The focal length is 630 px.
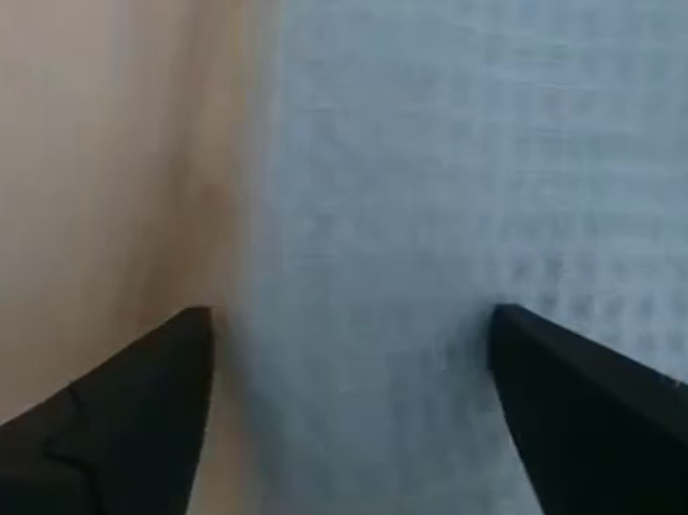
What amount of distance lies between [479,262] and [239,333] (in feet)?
0.142

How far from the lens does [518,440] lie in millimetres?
100

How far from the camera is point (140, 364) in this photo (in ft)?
0.260

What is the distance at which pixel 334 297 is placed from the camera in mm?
104

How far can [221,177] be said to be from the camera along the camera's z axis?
10.1cm

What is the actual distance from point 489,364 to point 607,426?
3.6 centimetres

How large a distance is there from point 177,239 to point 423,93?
4.7 centimetres

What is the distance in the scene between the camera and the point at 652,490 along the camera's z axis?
7.0cm

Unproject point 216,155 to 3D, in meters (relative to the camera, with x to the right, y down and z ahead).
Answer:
(-0.021, -0.017, 0.100)

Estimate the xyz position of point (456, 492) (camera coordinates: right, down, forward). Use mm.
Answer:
(20, 42, 115)

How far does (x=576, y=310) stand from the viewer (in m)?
0.119

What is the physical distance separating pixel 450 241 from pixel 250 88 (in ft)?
0.139

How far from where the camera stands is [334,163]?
10.2cm

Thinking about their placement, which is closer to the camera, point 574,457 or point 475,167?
point 574,457

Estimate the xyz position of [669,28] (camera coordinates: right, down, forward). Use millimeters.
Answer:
(61, -43, 120)

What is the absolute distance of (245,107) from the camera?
10.1 centimetres

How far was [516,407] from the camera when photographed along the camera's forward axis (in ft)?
0.326

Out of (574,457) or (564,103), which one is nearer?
(574,457)

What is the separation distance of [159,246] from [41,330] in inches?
0.86

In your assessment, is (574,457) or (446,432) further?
(446,432)

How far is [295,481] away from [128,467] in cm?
4.5
